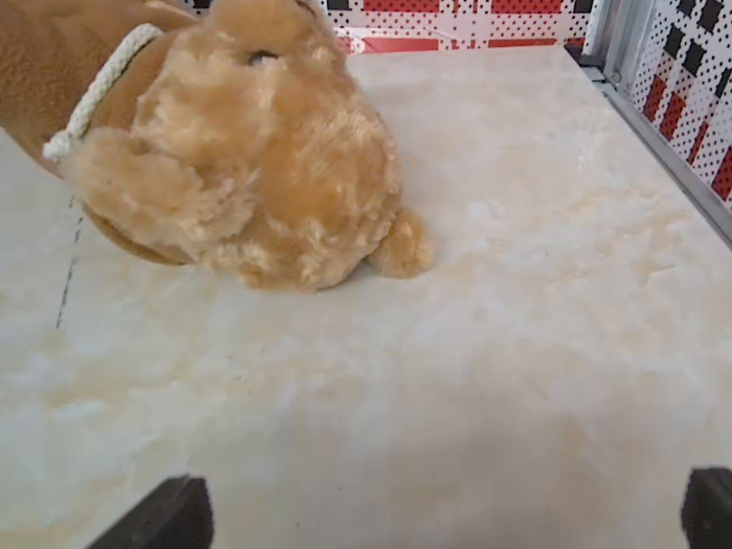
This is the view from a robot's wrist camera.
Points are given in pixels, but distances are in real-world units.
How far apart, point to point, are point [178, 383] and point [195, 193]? Approximately 10.3 cm.
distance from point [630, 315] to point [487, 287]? Approximately 7.7 cm.
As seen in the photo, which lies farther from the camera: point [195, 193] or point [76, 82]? Point [76, 82].
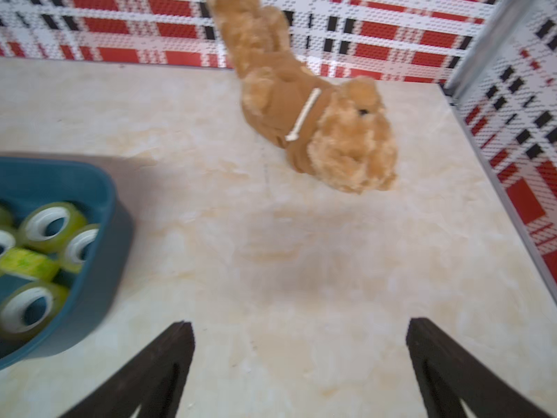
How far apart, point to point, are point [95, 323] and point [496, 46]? Approximately 69.3 cm.
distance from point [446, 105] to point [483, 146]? Approximately 10.3 cm.
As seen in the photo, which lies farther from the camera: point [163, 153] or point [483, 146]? Point [483, 146].
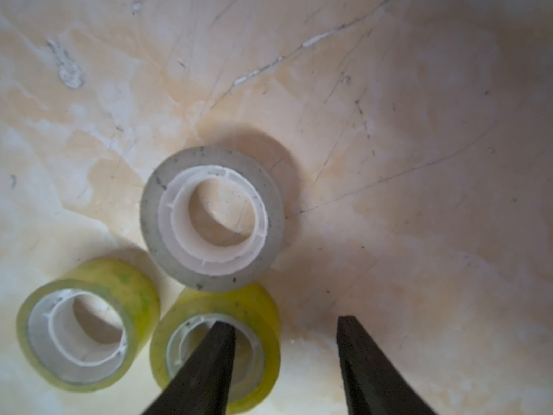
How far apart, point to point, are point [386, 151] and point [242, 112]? Approximately 5.8 cm.
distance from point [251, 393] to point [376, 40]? Approximately 12.9 cm.
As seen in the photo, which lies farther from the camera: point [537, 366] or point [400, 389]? Point [537, 366].
